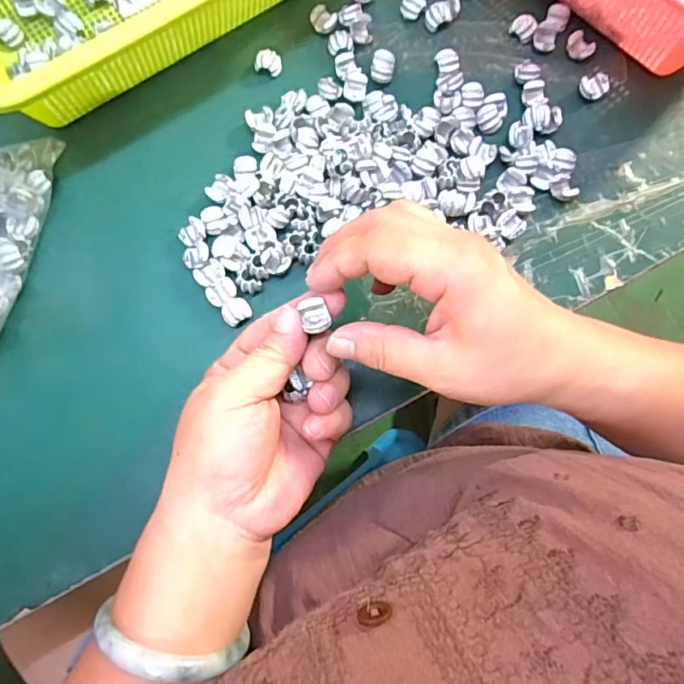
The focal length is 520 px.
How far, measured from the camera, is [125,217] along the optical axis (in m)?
0.32

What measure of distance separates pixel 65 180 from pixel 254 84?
5.30 inches

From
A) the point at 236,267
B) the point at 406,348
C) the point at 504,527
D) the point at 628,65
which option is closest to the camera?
the point at 504,527

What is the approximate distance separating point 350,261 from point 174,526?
0.448 feet

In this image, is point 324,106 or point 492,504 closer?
point 492,504

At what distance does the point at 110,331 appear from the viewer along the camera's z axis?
0.31 meters

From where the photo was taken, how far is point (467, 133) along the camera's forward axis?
1.061 ft

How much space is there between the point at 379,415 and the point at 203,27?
27.5 cm

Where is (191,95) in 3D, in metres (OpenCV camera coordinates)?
(-0.099, -0.162, 0.340)

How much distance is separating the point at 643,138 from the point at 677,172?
0.03 metres

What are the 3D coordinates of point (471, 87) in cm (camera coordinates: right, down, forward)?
(8.2, -16.2, 32.8)

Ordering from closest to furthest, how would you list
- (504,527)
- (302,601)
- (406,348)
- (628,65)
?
(504,527) → (406,348) → (302,601) → (628,65)

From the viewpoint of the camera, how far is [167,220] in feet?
1.05

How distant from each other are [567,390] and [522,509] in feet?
0.18

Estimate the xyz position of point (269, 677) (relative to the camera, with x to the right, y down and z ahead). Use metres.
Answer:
(-0.025, 0.114, 0.176)

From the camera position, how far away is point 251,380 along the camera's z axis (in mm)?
228

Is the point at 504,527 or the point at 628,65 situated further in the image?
the point at 628,65

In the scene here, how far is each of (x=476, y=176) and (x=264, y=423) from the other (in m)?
0.20

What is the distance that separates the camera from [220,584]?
22.4 centimetres

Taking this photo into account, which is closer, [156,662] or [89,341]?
[156,662]

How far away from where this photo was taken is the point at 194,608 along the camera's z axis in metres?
0.22

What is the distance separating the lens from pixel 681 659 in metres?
0.14

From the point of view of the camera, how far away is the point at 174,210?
0.32 metres
